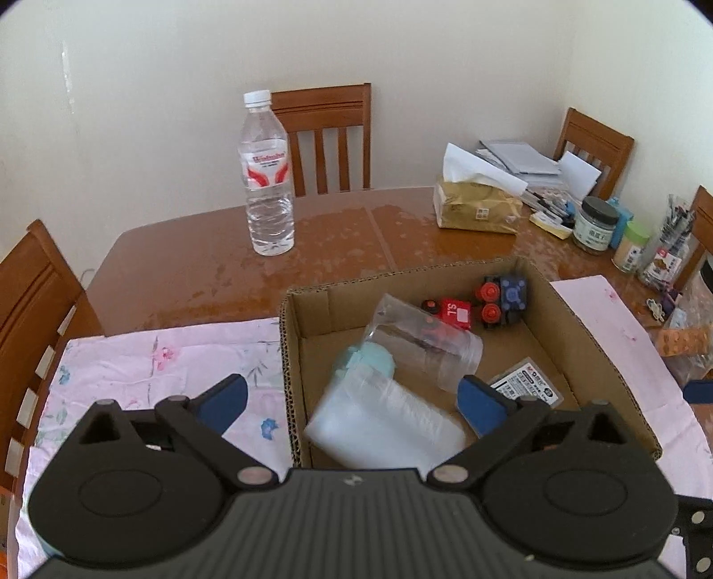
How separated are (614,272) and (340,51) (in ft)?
3.42

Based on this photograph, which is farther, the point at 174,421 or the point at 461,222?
the point at 461,222

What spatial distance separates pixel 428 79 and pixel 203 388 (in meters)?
1.22

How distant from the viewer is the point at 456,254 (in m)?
0.44

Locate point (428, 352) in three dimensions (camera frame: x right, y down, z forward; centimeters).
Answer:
(5.9, 4.1, 25.2)

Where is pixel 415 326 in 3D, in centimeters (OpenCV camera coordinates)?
(4.8, 2.0, 24.7)

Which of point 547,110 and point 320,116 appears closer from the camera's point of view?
point 320,116

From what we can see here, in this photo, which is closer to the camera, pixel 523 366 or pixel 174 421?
pixel 174 421

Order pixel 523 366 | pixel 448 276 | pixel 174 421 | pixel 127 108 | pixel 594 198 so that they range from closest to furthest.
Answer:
pixel 174 421 → pixel 523 366 → pixel 448 276 → pixel 594 198 → pixel 127 108

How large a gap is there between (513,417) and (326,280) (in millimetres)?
341

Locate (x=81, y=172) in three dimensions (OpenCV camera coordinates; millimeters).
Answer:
(-1094, -512, 927)

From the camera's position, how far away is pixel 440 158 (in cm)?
123.3

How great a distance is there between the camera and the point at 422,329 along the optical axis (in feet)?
0.81

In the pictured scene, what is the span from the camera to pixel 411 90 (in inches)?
40.42

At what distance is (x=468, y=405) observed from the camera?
0.12 meters

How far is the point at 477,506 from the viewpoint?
49 millimetres

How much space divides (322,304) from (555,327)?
225 mm

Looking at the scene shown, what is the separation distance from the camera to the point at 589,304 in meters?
0.36

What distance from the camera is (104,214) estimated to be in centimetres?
107.4

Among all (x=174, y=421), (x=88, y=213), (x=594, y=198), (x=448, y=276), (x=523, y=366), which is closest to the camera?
(x=174, y=421)

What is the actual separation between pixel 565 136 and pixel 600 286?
1.15 m

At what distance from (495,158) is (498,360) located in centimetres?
104.1

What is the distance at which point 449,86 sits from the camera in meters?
1.03
